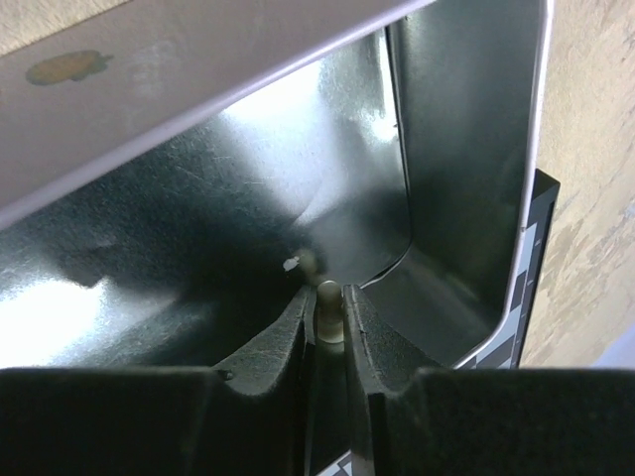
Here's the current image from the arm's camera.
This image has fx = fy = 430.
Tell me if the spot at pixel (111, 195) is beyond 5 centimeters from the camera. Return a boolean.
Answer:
True
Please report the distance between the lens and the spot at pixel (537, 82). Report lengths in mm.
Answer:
77 millimeters
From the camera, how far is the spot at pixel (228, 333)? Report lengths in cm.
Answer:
14.2 centimeters
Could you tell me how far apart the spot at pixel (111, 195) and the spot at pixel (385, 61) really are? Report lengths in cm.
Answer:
7.6 centimeters
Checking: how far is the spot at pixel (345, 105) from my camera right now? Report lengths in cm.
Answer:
11.6 centimeters
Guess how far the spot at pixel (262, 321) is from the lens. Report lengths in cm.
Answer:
14.8 centimeters
